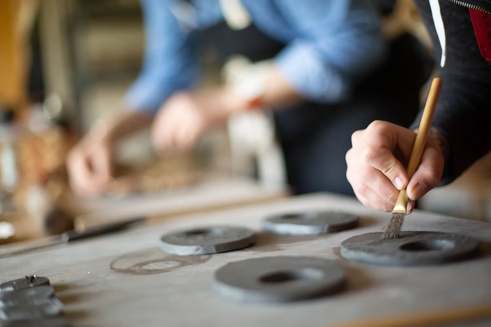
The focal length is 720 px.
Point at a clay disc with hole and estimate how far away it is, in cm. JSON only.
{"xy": [409, 248], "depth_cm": 71.8}
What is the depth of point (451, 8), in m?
0.821
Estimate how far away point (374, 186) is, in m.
0.772
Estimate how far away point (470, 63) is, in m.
0.872
